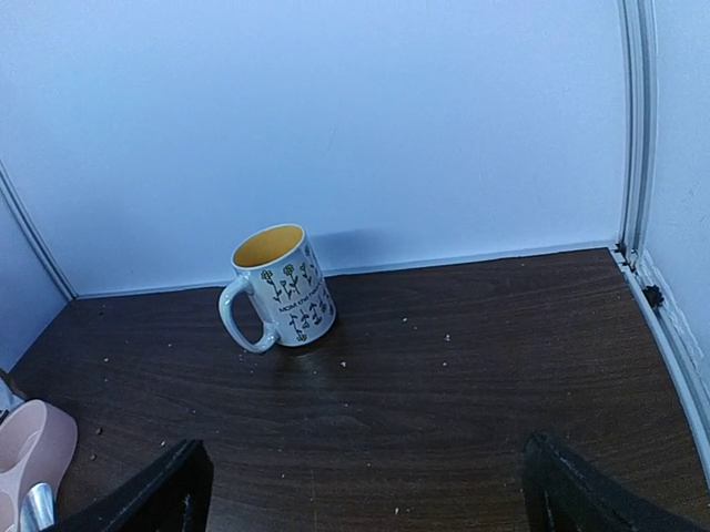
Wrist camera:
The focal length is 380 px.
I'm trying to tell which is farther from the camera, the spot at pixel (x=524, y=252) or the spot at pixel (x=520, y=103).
That would be the spot at pixel (x=524, y=252).

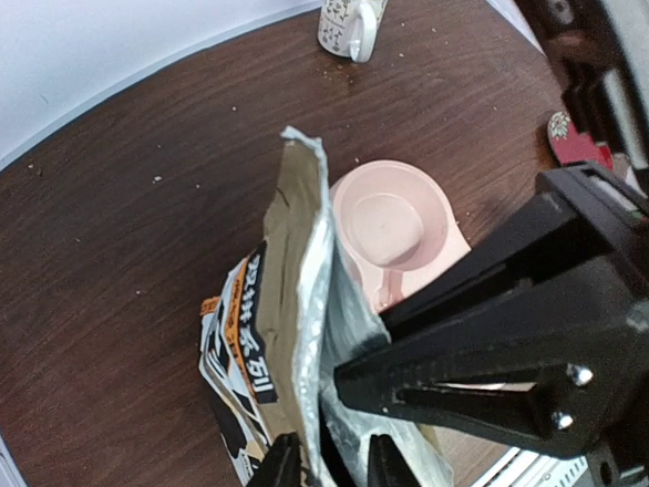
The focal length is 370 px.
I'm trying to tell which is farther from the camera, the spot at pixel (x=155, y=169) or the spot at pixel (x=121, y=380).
That would be the spot at pixel (x=155, y=169).

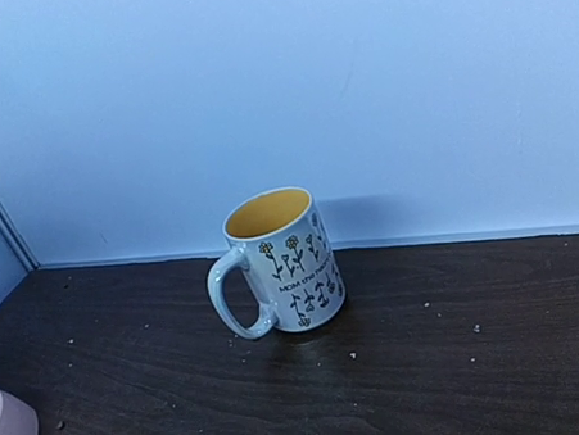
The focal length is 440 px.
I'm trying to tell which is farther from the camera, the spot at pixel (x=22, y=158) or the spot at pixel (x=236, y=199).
That would be the spot at pixel (x=22, y=158).

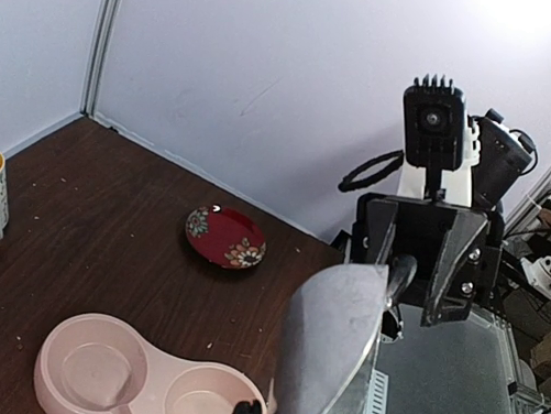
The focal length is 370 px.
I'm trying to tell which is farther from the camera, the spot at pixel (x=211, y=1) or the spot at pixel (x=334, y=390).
That would be the spot at pixel (x=211, y=1).

